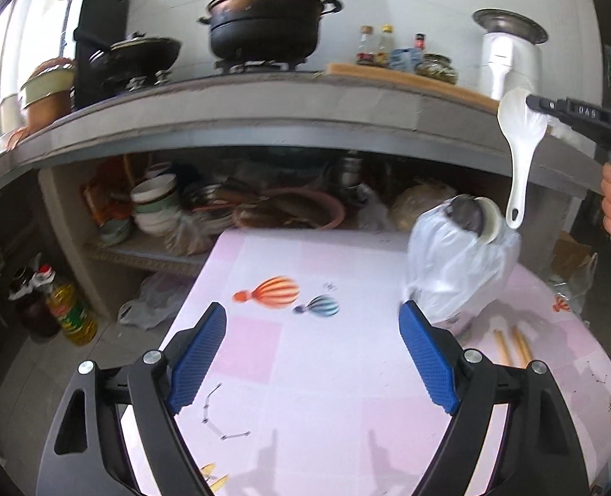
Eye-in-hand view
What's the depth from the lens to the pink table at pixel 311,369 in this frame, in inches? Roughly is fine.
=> The depth is 11 inches.
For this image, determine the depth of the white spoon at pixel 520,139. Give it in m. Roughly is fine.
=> Roughly 0.20 metres from the viewpoint.
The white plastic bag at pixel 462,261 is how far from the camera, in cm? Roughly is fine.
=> Close to 22 centimetres.
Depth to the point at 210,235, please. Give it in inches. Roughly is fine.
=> The camera is 26 inches from the point at 210,235.
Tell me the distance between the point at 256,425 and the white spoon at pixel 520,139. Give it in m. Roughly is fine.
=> I'd say 0.42 metres.
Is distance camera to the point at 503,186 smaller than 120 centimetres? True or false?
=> True.
